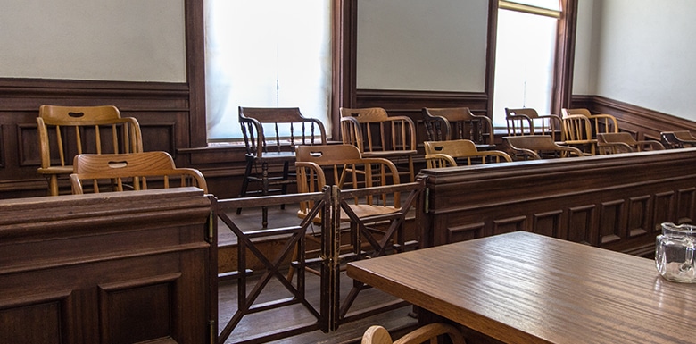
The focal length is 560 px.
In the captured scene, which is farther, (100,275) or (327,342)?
(327,342)

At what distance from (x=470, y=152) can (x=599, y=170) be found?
65 cm

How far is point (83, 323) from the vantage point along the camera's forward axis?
4.52ft

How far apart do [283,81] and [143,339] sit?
325 cm

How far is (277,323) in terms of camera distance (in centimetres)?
228

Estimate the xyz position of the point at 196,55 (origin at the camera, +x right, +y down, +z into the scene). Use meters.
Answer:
(-1.06, -0.81, 3.96)

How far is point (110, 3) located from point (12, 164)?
117 cm

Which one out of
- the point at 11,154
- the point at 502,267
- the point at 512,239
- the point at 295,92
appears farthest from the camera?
the point at 295,92

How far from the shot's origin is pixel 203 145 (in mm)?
4043

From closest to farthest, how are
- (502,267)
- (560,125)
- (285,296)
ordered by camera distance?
(502,267) → (285,296) → (560,125)

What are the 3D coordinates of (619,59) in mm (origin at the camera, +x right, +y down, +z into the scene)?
(3299, -1365, 6836)

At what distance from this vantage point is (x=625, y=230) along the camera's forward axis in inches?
122

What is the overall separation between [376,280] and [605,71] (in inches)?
267

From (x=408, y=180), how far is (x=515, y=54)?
2.49m

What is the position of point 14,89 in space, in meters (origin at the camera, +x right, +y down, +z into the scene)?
(-1.98, -0.49, 3.35)

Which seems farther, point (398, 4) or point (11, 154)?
point (398, 4)

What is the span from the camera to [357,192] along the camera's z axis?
6.76 feet

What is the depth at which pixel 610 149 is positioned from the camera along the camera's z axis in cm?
442

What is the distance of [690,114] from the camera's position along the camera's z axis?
6.23 metres

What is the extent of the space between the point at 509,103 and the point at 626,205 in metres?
3.45

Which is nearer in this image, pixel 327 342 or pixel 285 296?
pixel 327 342

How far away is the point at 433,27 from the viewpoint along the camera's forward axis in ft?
17.6

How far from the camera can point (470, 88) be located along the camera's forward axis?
5.73 meters
